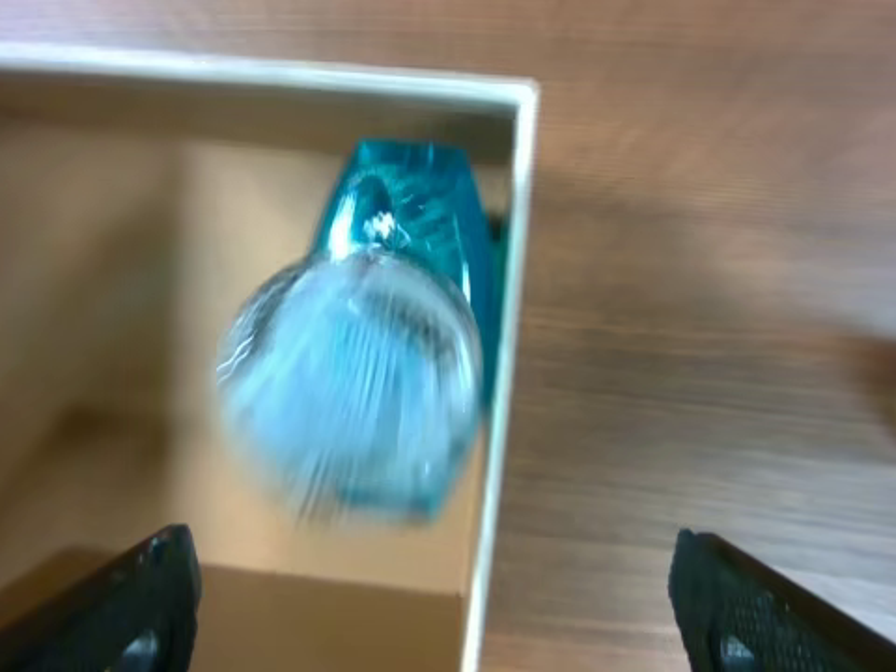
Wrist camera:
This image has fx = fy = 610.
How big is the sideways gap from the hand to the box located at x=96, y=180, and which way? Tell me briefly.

Just about 5.7 in left.

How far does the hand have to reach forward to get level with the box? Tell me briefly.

Roughly 7.0 in.

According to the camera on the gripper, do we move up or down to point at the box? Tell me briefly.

Should be up.

